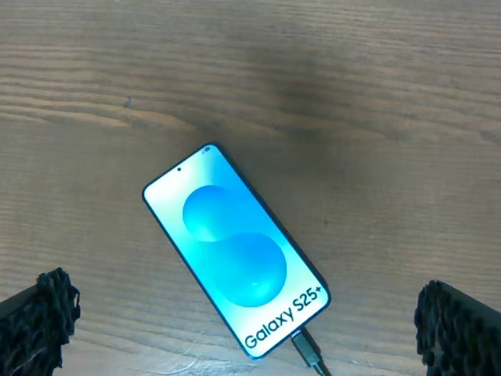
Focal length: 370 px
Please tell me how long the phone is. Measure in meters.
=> 0.152
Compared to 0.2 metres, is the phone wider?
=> No
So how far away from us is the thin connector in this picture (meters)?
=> 0.262
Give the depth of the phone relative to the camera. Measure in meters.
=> 0.268
